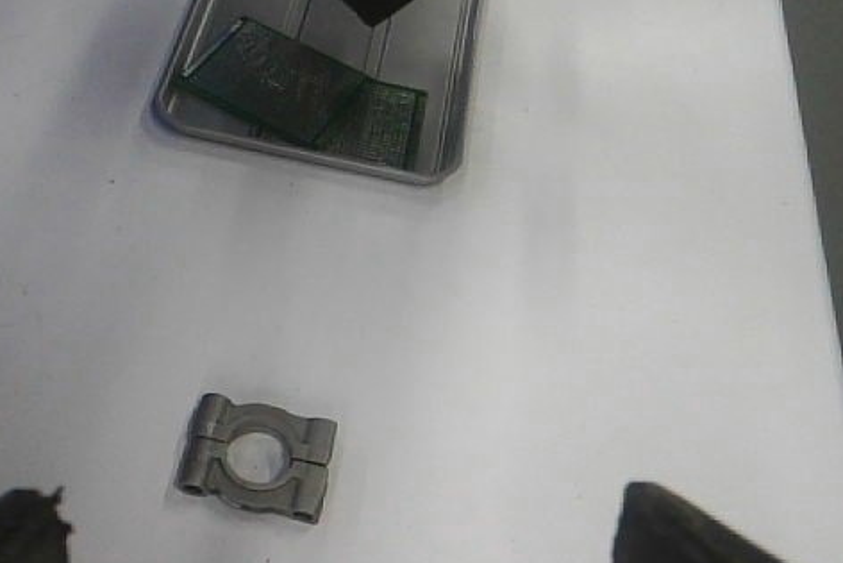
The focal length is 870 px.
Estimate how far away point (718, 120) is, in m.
0.460
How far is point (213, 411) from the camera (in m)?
0.329
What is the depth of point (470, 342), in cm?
37.2
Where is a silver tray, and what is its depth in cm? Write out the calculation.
Location: (422, 50)
Opposite edges: (177, 37), (471, 76)
Span in the image = √((471 − 177)² + (76 − 37)²) = 297 px
True span ≈ 15.0 cm
Depth = focal length × true span / span in the image = 870 × 15.0 / 297 = 43.9 cm
